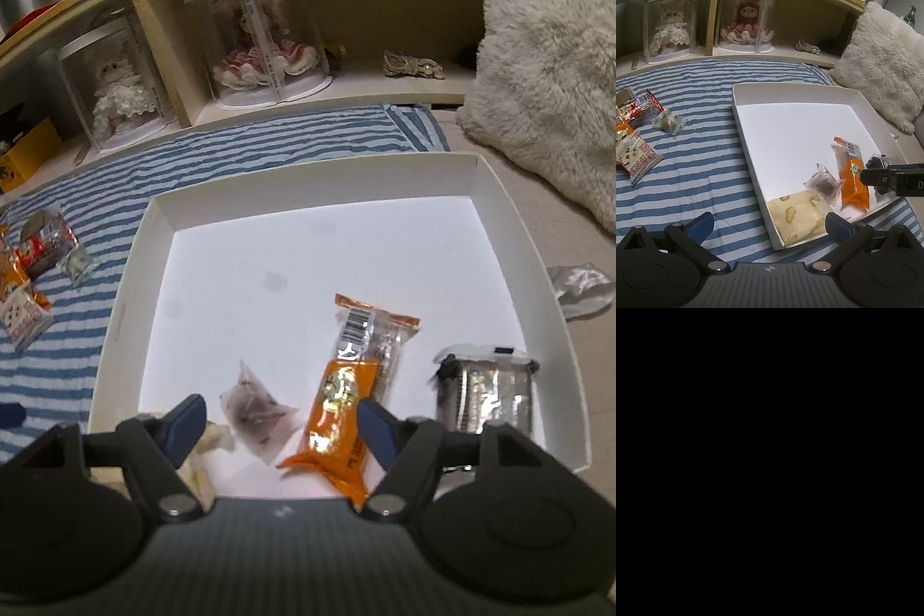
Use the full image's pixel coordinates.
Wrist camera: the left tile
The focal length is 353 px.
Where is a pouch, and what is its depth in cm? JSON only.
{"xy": [257, 415], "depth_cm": 22.7}
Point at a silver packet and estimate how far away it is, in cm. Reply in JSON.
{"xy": [489, 396], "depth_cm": 18.0}
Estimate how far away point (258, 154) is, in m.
0.393
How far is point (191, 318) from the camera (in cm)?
29.5
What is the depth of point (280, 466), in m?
0.209
